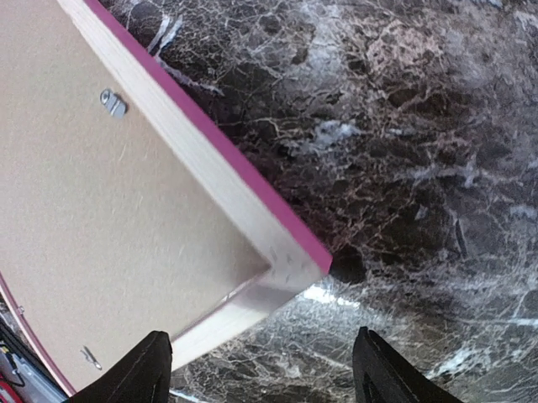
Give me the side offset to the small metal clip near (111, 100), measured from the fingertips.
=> From here, 8.1 centimetres left.
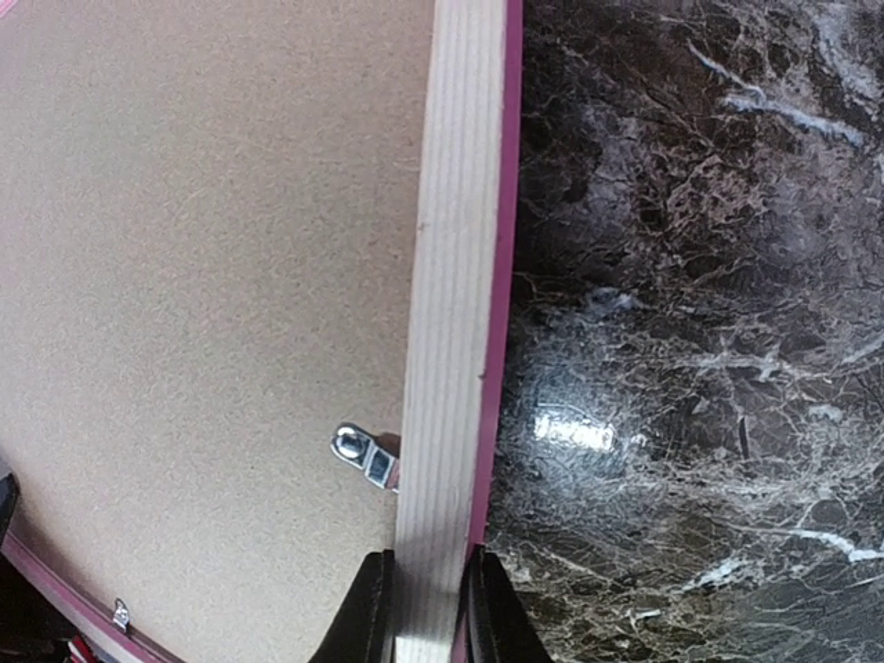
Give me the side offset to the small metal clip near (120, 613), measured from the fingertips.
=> From here, 14.8 centimetres left.
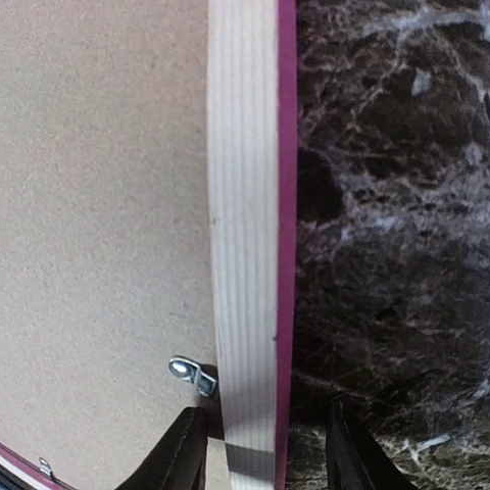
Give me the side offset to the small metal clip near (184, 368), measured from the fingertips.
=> From here, 2.5 centimetres left.
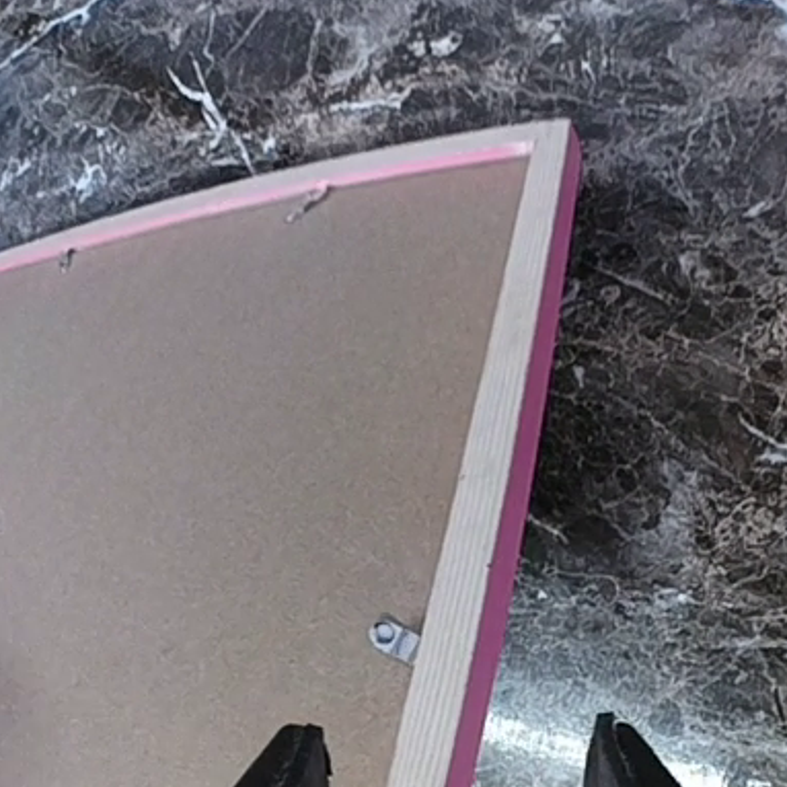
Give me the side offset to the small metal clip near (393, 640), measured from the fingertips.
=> From here, 1.6 centimetres left.
